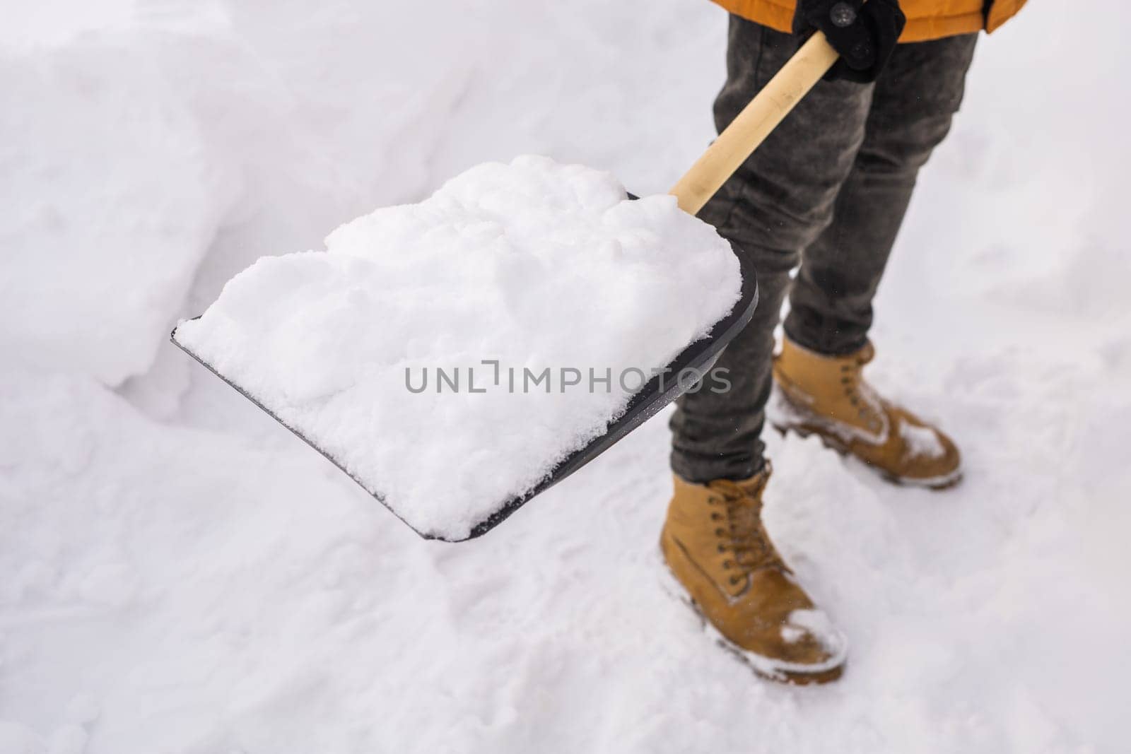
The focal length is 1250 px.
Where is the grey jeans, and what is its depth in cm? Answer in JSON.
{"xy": [813, 220], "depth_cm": 136.2}
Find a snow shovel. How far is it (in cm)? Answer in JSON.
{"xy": [700, 348], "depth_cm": 112.9}
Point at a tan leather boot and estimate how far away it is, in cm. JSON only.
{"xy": [748, 582], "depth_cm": 152.0}
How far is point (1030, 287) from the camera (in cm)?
204.6
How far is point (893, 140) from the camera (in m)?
1.524
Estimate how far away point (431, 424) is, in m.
1.050
